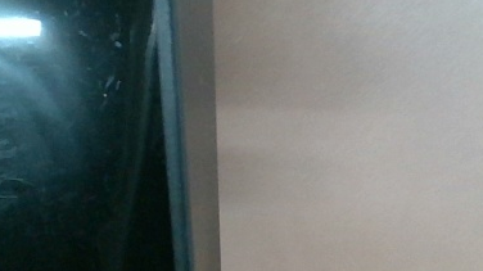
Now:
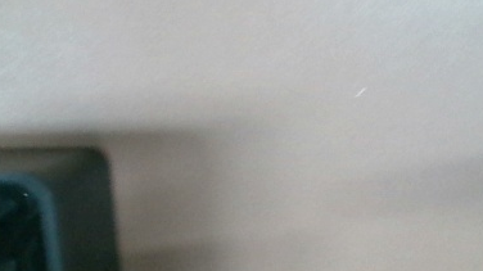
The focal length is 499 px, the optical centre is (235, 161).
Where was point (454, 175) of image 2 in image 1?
[244, 210]
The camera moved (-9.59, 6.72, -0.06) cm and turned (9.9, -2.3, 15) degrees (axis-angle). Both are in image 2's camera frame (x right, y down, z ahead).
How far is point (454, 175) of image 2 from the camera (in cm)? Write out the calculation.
In image 1: (244, 210)
Lens distortion: small
Corrected for the turn = (244, 210) rotated by (-9.9, 2.3, -15) degrees = (289, 292)
Parallax in x = 289 - 454 = -165 px
Pixels from centre = 289 - 235 = 54 px
Depth = (focal length * move right - pixels from centre * move ahead) / parallax = (499 * (-9.59) - 54 * (-0.06)) / (-165) = (-4785.41 - (-3.24)) / (-165) = -4782.17 / (-165) = 29.0 cm
